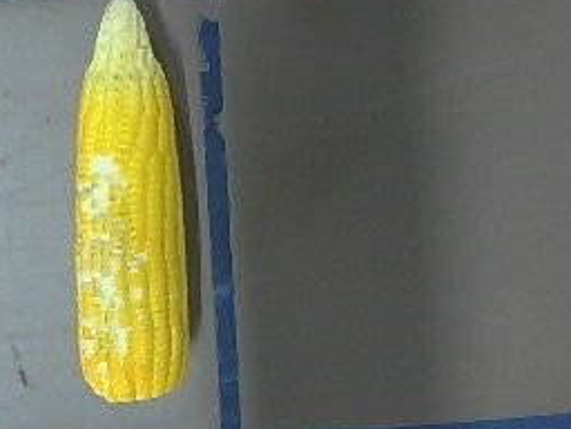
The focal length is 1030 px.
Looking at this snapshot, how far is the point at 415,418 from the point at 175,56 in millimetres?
223

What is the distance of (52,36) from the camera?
47.3cm

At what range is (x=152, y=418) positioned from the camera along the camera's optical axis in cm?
53.6

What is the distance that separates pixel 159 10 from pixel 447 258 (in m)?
0.187

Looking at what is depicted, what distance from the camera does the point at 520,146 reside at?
1.688 feet

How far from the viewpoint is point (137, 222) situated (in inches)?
18.22

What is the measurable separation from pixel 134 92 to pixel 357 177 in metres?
0.121

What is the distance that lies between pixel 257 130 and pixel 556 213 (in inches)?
6.00

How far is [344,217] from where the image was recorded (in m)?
0.515

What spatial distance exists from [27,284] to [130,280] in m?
0.070

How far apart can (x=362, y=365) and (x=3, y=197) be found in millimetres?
199

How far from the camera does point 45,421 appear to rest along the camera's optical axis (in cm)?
53.0

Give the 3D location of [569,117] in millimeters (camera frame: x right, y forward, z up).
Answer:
(135, 513, 47)

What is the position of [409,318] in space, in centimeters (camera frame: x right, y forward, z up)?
(6.1, 53.5, -5.1)

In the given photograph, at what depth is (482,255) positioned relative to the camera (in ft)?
1.735

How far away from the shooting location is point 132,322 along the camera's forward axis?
0.475 m

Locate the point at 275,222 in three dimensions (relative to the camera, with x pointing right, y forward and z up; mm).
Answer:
(-5, 513, -4)

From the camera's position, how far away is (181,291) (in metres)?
0.488
